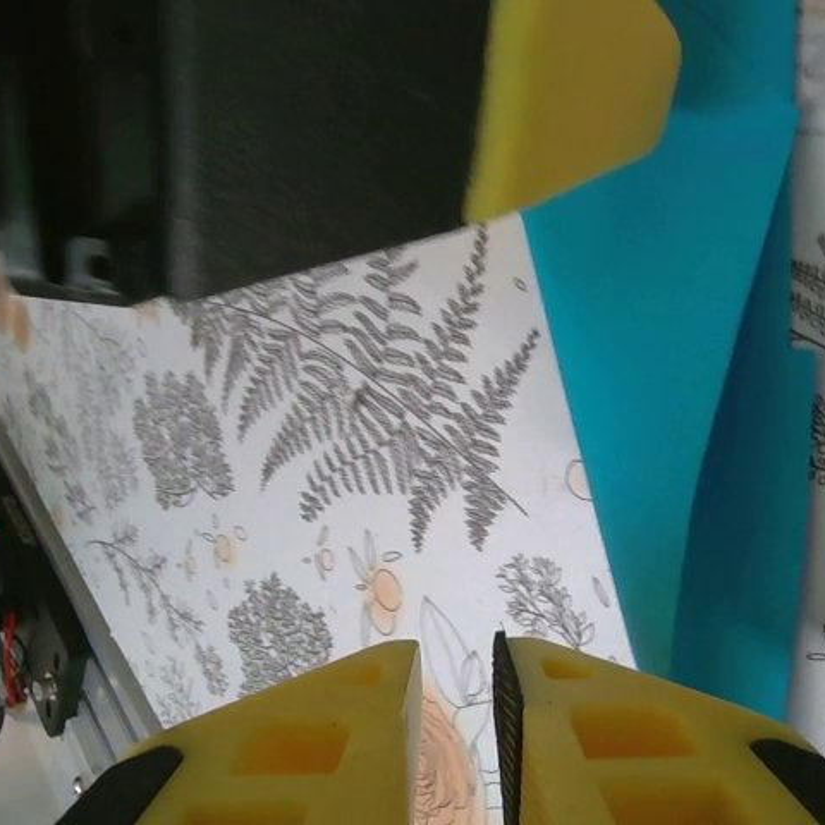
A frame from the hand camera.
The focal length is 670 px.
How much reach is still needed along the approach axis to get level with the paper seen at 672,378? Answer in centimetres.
3.5
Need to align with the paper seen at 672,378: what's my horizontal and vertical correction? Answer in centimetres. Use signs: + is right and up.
(+3.6, +2.9)
